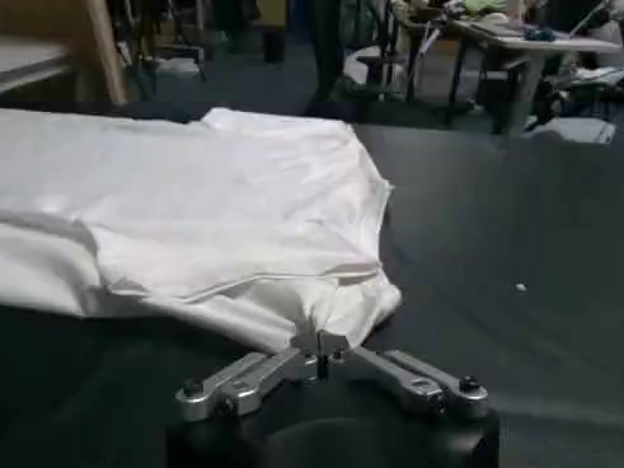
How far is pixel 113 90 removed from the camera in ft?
3.718

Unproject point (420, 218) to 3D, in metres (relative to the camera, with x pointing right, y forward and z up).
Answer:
(0.098, 0.380, 0.014)

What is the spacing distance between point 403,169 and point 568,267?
20.3cm

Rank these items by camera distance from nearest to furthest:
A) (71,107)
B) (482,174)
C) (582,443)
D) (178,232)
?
1. (582,443)
2. (178,232)
3. (482,174)
4. (71,107)

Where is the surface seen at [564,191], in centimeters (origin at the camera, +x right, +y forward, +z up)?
(26.5, 44.1, 4.5)

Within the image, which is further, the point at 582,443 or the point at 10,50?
the point at 10,50

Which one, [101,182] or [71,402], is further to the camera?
[101,182]

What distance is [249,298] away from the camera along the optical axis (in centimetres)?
23.7

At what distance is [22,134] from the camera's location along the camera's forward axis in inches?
19.82

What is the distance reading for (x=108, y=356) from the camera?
0.231 metres

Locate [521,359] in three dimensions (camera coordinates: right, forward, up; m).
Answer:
(0.122, 0.243, -0.073)

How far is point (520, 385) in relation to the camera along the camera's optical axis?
0.227 metres

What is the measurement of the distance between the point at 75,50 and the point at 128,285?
118.7 cm

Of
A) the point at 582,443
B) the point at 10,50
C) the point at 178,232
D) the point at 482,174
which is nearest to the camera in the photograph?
the point at 582,443

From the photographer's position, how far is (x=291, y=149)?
48.8 cm

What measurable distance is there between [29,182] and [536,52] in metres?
1.470

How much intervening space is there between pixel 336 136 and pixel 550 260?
29.0cm

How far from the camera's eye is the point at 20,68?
932 mm

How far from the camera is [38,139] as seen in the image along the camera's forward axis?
49.0 centimetres

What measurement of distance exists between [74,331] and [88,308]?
0.016 meters

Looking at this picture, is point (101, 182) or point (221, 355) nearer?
point (221, 355)

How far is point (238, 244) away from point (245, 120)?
334 mm

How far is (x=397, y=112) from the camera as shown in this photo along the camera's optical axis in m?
1.699
